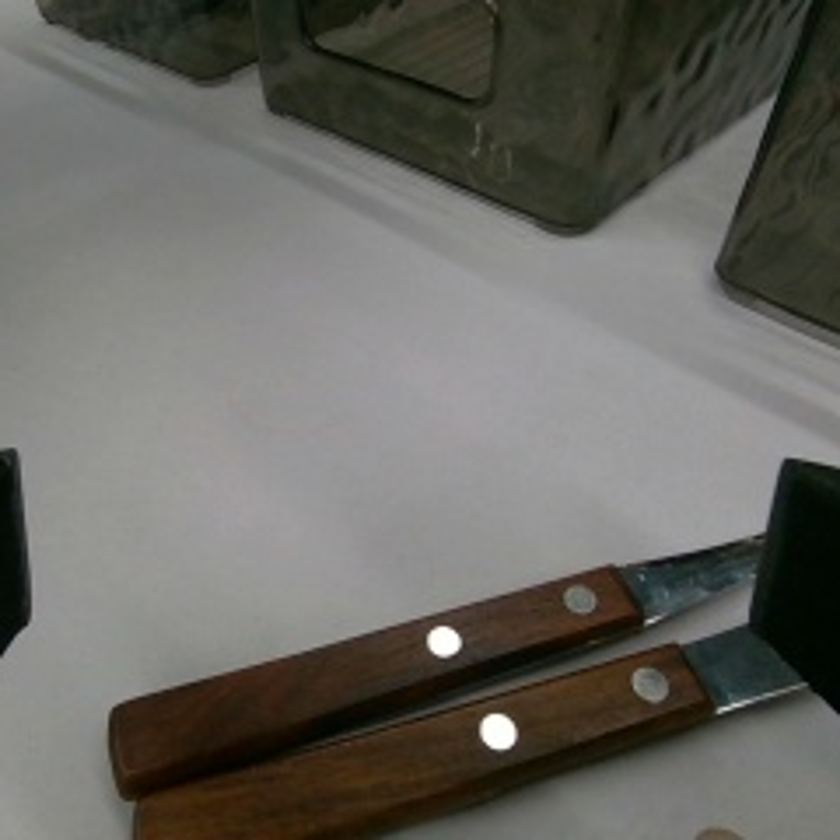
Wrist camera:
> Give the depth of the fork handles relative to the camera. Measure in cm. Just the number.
13.3
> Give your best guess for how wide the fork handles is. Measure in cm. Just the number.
1.3
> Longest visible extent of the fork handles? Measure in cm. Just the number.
9.5
